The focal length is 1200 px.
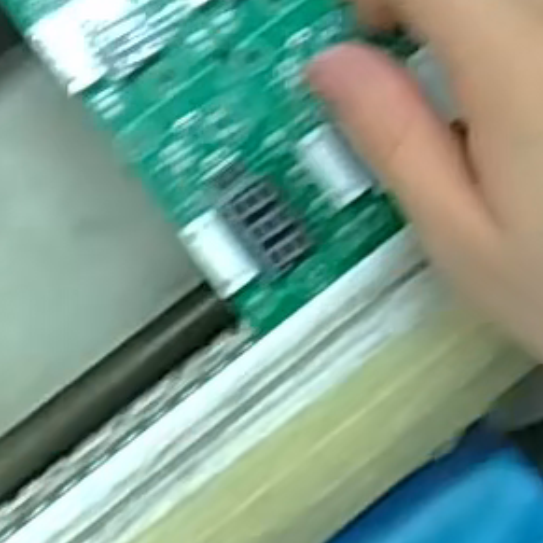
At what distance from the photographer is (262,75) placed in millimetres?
308

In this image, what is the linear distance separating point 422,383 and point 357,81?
0.08 metres

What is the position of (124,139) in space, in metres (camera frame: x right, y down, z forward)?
(-0.038, -0.034, 0.304)

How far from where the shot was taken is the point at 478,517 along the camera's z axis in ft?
1.64

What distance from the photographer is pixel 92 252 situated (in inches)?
15.91

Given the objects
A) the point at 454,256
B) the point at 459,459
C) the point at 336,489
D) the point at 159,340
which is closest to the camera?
the point at 454,256

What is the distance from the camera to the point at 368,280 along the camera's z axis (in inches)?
12.01

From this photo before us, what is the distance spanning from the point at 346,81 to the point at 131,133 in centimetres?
6.4

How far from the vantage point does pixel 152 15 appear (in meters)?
0.30

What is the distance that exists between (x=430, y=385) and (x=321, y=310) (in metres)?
0.03

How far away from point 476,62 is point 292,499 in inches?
4.63

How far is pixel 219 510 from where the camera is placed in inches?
11.63

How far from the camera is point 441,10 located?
0.25 m

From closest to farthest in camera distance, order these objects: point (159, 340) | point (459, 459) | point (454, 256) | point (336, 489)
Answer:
point (454, 256) → point (336, 489) → point (159, 340) → point (459, 459)

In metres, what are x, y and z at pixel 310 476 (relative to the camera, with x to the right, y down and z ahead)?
(0.010, 0.050, 0.301)

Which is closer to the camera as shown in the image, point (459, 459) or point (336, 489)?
point (336, 489)

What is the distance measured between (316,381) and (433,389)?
1.17 inches

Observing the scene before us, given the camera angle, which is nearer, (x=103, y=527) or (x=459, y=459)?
(x=103, y=527)

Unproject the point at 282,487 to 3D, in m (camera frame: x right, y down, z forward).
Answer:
(0.003, 0.053, 0.299)

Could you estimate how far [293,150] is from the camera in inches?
12.19

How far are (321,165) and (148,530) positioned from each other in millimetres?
100

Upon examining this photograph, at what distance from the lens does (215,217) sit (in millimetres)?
301

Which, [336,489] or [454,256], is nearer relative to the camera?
[454,256]
